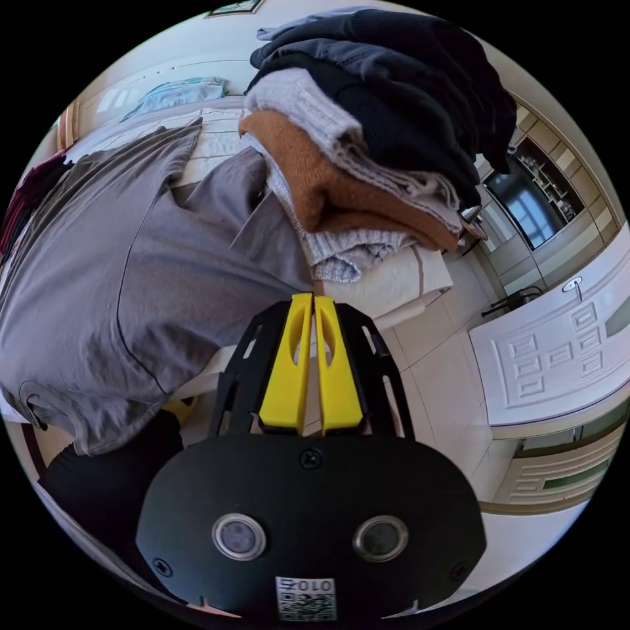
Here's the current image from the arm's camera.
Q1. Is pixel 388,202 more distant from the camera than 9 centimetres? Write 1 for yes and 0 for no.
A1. 1

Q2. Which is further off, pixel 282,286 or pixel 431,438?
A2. Pixel 431,438

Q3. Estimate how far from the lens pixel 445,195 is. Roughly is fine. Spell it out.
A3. Eighteen centimetres

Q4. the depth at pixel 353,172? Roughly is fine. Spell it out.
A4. Eleven centimetres

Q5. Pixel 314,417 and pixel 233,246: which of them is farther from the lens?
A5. Pixel 314,417

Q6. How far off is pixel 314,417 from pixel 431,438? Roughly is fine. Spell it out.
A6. Eighty-six centimetres

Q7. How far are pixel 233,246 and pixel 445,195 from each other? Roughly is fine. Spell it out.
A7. Twenty-seven centimetres

